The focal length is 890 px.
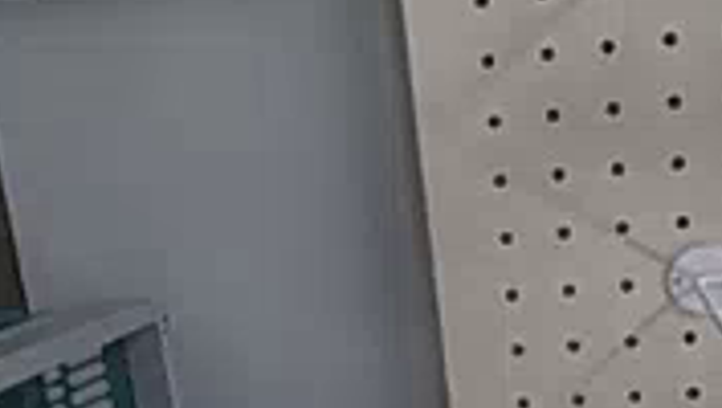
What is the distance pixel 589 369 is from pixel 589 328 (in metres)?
0.022

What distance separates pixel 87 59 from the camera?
0.528 metres

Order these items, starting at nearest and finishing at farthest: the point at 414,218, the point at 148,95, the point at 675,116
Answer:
the point at 675,116, the point at 414,218, the point at 148,95

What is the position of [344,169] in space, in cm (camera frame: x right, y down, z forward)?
(-0.7, -1.8, 49.6)

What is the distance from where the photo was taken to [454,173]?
0.446 metres

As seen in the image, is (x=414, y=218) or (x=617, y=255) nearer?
(x=617, y=255)

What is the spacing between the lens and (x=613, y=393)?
0.436 m

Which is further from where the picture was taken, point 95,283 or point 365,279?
point 95,283

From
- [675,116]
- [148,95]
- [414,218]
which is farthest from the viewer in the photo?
[148,95]

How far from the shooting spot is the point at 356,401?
510 millimetres

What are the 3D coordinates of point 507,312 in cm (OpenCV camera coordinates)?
(7.6, 5.6, 44.6)

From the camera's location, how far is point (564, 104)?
0.429m

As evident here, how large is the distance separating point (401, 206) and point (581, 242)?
0.105m

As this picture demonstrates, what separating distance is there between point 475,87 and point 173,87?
0.580ft

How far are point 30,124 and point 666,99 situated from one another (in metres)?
0.357

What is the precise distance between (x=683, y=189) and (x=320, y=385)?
0.233m

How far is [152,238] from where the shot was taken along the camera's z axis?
0.530 meters

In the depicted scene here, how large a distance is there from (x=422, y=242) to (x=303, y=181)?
0.243ft

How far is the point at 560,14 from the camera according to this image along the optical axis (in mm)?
426

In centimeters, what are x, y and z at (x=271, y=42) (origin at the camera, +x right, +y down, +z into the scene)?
(-4.6, -8.6, 49.9)

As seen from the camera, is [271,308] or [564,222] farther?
[271,308]

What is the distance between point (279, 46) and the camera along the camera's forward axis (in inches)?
19.61

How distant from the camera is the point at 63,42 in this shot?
0.531m
